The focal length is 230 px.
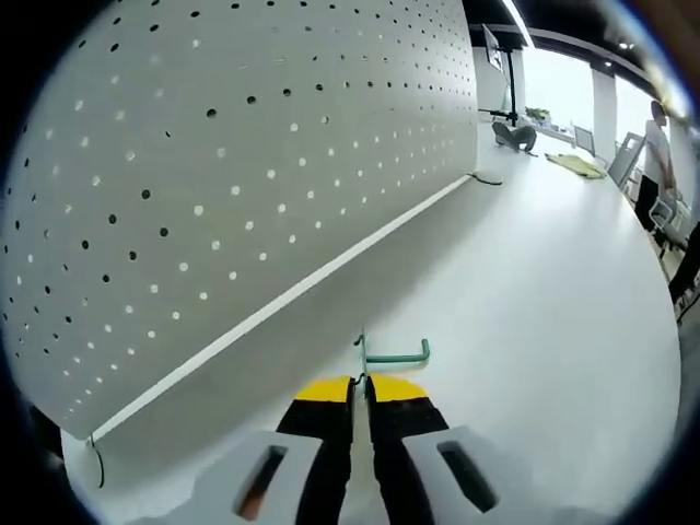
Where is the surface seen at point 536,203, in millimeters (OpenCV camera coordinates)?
(279, -99, 268)

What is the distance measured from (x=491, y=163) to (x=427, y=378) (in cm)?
50.3

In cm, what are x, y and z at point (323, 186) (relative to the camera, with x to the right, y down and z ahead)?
(-2.5, -6.2, 16.6)

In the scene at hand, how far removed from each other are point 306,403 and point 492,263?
0.192 m

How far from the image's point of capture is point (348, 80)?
134mm

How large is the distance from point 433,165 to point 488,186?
0.135m

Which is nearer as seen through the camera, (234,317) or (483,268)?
(234,317)

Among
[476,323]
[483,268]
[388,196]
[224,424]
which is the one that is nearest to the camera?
[224,424]

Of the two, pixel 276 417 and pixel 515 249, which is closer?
pixel 276 417

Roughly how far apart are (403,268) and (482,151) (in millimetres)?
545

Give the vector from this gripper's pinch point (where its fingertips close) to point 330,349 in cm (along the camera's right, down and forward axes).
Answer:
(-1.4, 0.4, 2.4)

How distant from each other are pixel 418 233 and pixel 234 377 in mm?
217

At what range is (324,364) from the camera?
0.139 m

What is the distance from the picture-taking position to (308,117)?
13.2cm

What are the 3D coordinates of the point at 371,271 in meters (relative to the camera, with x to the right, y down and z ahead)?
(0.013, 0.003, 0.202)

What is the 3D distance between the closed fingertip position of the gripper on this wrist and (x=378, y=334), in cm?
3.4

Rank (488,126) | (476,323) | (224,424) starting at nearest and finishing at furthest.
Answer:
1. (224,424)
2. (476,323)
3. (488,126)

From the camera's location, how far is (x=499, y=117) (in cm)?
141.9

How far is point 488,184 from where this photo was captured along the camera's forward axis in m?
0.328

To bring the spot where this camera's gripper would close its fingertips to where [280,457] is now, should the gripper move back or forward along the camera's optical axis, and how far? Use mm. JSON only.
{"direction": "back", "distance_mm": 76}

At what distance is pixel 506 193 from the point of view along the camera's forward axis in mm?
300

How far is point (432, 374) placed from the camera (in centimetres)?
12.4

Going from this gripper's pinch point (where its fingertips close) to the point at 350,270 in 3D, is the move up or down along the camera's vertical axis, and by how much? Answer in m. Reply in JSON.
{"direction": "up", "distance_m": 0.048}

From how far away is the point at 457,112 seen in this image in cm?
25.2

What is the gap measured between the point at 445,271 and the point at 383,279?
55 millimetres

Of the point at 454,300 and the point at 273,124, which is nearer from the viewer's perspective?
the point at 273,124

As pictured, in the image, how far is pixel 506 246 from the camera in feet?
0.664
